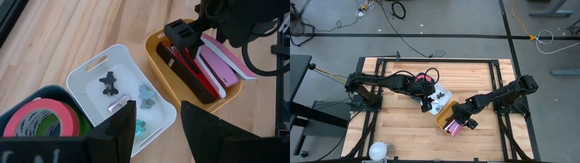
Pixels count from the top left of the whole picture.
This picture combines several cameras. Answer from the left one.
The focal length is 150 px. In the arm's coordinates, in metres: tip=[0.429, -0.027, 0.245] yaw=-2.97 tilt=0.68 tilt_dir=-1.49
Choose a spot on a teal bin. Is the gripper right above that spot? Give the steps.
Teal bin: pixel (27, 99)
Going straight down, the gripper lands at: (144, 124)
Error right in the picture ≈ -0.218 m
Error up in the picture ≈ 0.042 m
Picture right, in the arm's axes = (cos(yaw), sin(yaw)) = (cos(-2.97), sin(-2.97)) = (-0.985, -0.171)
Picture up, in the arm's axes = (-sin(yaw), cos(yaw)) = (0.171, -0.985)
Move = error right · picture right + error up · picture up = -0.218 · (-0.985, -0.171) + 0.042 · (0.171, -0.985) = (0.222, -0.004) m
Goal = tip + move = (0.429, -0.027) + (0.222, -0.004) = (0.651, -0.031) m
Length of the move = √(0.222² + (-0.004)²) = 0.222 m
Lined up (within 0.02 m)? 0.222 ≥ 0.02, so no
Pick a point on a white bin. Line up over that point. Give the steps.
White bin: pixel (86, 72)
Going straight down, the gripper lands at: (144, 124)
Error right in the picture ≈ -0.127 m
Error up in the picture ≈ 0.106 m
Picture right, in the arm's axes = (cos(yaw), sin(yaw)) = (cos(-2.97), sin(-2.97)) = (-0.985, -0.171)
Picture up, in the arm's axes = (-sin(yaw), cos(yaw)) = (0.171, -0.985)
Move = error right · picture right + error up · picture up = -0.127 · (-0.985, -0.171) + 0.106 · (0.171, -0.985) = (0.143, -0.083) m
Goal = tip + move = (0.429, -0.027) + (0.143, -0.083) = (0.572, -0.110) m
Length of the move = √(0.143² + (-0.083)²) = 0.165 m
Lined up to begin with (within 0.02 m)? 0.165 ≥ 0.02, so no
